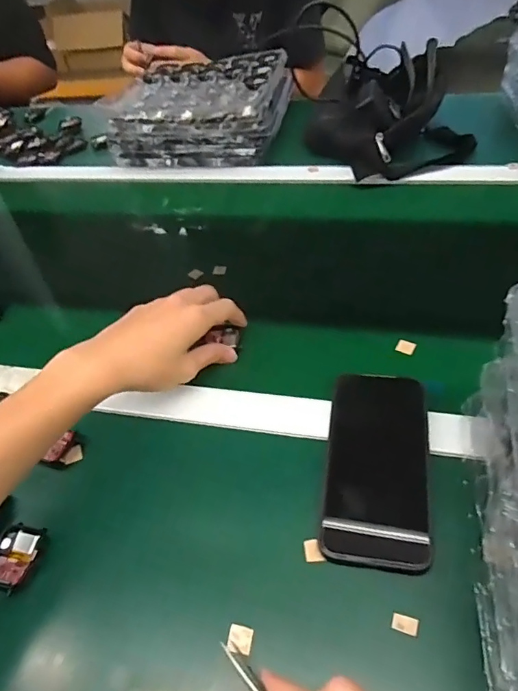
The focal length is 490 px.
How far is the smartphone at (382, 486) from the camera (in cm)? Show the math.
Opposite edges: (386, 377), (373, 567)
Real span across the view ≈ 15.1 cm
Span in the image = √((386 − 373)² + (567 − 377)²) = 190 px
Distance = focal length × real span / span in the image = 490 × 15.1 / 190 = 38.9 cm
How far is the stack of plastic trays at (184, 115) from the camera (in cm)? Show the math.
Opposite edges: (106, 130), (291, 98)
Real span across the view ≈ 33.2 cm
Span in the image = √((291 − 106)² + (130 − 98)²) = 188 px
Distance = focal length × real span / span in the image = 490 × 33.2 / 188 = 86.5 cm
